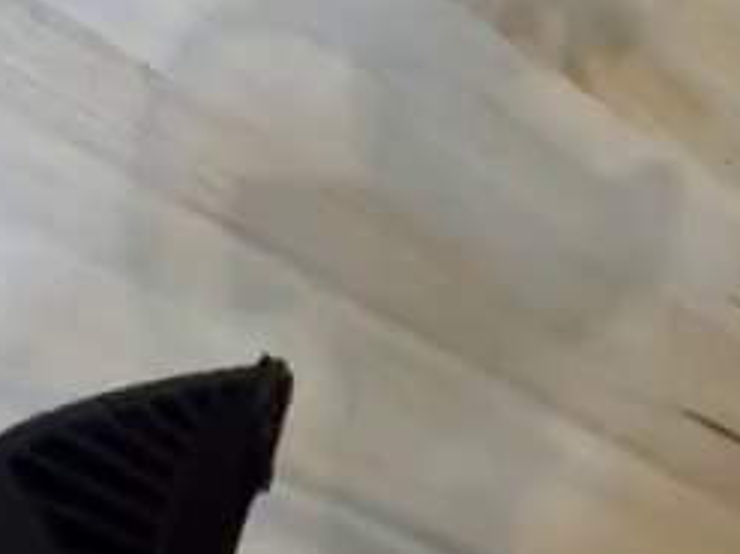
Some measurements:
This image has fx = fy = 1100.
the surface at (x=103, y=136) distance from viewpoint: 46.9cm
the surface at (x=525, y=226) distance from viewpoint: 50.2cm
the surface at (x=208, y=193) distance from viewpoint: 47.9cm
